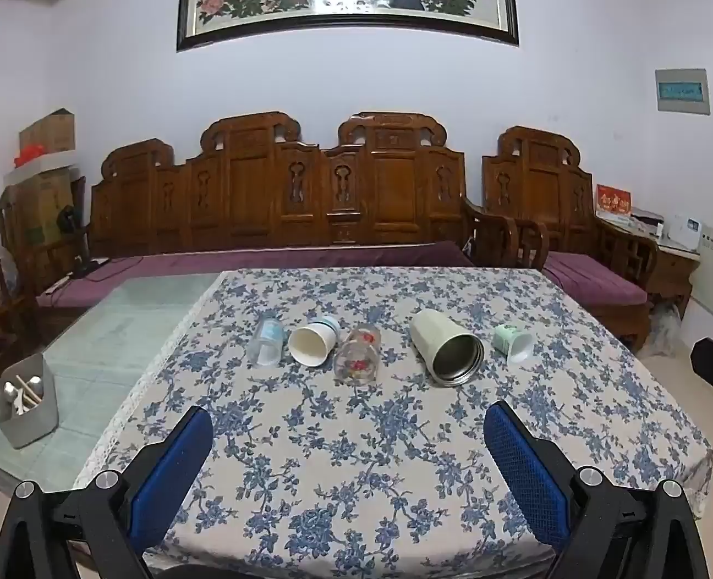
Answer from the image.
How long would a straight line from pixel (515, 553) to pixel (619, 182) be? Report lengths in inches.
83.6
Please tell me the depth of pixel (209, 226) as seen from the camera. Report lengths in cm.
159.3
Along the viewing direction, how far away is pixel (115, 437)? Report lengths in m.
0.365
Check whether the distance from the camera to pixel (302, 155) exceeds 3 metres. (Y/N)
N
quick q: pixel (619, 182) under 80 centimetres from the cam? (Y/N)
N
